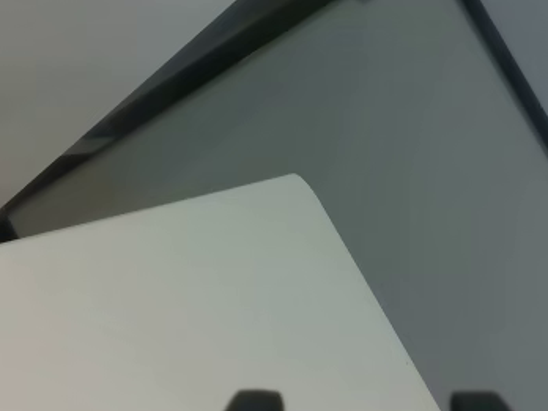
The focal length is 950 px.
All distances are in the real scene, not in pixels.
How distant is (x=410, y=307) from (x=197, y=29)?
780 mm

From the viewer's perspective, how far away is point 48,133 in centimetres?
77.0

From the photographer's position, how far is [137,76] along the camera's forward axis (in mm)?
779

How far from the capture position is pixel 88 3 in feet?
1.99

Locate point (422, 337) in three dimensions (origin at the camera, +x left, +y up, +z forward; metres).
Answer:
(-0.225, -0.200, 1.434)

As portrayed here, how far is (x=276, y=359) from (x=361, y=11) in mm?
942

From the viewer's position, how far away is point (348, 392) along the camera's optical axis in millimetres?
640

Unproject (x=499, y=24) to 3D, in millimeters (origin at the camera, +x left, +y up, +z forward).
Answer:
(-337, 270, 1403)

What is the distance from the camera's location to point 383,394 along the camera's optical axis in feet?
2.29

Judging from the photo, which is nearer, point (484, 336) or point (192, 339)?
point (192, 339)

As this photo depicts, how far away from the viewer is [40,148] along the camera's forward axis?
0.80 metres

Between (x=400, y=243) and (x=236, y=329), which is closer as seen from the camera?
(x=236, y=329)

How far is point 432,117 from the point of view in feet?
4.62

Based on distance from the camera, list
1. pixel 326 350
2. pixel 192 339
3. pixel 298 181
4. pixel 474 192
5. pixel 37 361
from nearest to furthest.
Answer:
pixel 37 361
pixel 192 339
pixel 326 350
pixel 298 181
pixel 474 192

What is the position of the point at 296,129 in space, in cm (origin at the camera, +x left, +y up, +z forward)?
(-3.5, 11.5, 145.1)

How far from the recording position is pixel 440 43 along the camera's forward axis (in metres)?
1.40

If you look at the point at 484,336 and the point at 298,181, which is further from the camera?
the point at 484,336

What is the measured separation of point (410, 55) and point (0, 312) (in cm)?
111.0

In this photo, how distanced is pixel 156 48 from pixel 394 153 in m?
0.73

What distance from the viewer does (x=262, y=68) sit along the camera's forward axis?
1455mm

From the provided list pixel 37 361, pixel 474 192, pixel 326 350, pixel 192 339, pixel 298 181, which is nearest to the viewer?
pixel 37 361

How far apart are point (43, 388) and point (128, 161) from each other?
3.805 feet
